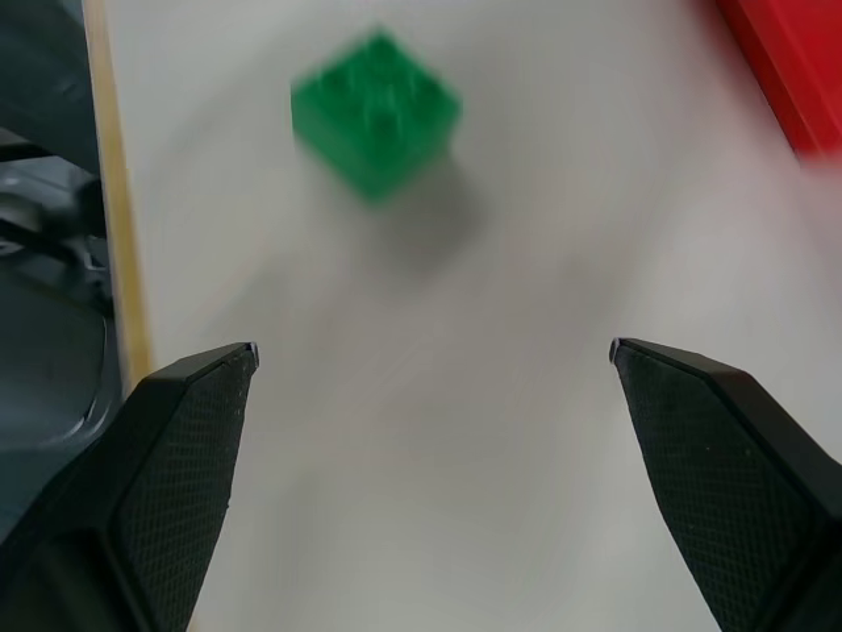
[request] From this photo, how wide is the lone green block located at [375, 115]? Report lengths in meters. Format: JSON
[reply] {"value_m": 0.041}
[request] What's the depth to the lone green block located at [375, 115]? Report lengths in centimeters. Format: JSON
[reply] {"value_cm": 14.1}
